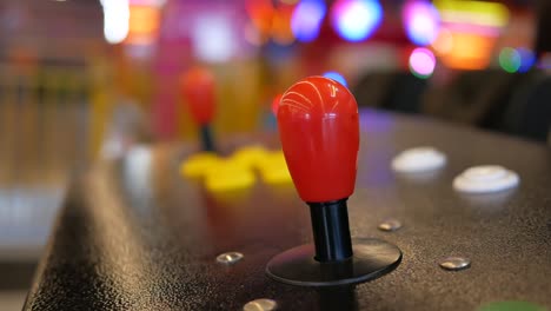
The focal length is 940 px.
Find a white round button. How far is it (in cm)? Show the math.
Position in the image: (485, 179)
Endpoints: (453, 182), (518, 177)
Size in pixels = √((518 − 453)² + (182 − 177)²) = 65 px
Actual size ≈ 3.3 cm
Distance from the camera = focal length × actual size ÷ size in pixels = 940 × 3.3 ÷ 65 = 47.7 cm
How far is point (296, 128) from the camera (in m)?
0.38
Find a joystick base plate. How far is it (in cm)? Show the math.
Position in the image: (334, 271)
Endpoints: (266, 271), (400, 258)
Size in pixels = √((400 − 266)² + (271 − 258)²) = 135 px
Actual size ≈ 5.4 cm
Distance from the camera = focal length × actual size ÷ size in pixels = 940 × 5.4 ÷ 135 = 37.6 cm
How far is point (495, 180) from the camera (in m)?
0.47
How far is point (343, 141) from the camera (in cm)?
38.1
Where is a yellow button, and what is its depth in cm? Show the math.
Position in the image: (228, 177)
Endpoints: (205, 178), (253, 174)
Size in pixels = √((253 − 205)² + (178 − 174)²) = 48 px
Actual size ≈ 3.0 cm
Distance from the camera = focal length × actual size ÷ size in pixels = 940 × 3.0 ÷ 48 = 58.8 cm
